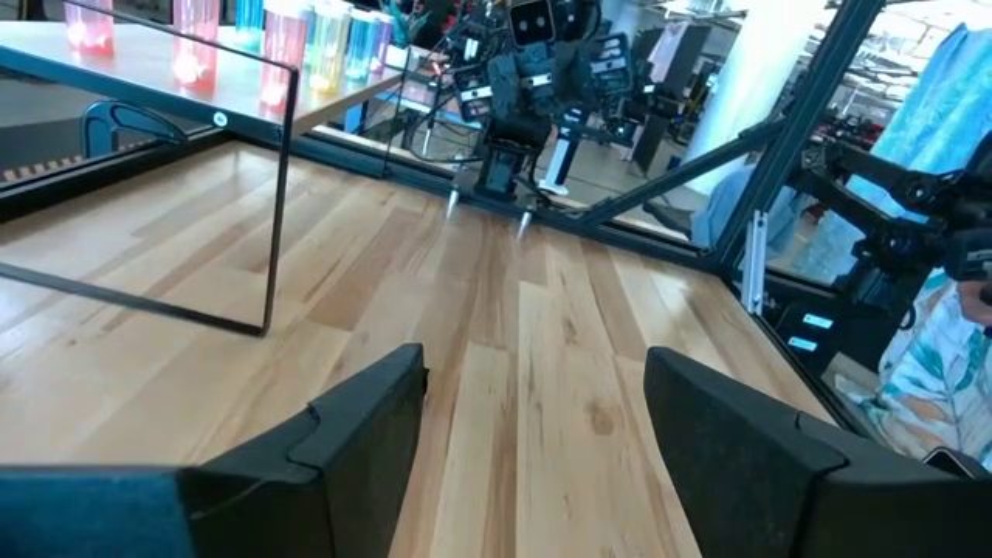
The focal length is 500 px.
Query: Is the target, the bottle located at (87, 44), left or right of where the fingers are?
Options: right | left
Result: left
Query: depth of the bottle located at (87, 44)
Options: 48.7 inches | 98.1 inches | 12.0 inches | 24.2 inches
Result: 12.0 inches
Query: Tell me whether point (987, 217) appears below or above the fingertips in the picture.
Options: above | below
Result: above
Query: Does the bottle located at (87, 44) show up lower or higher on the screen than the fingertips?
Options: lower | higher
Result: higher
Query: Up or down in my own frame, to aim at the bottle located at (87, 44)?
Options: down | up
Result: up
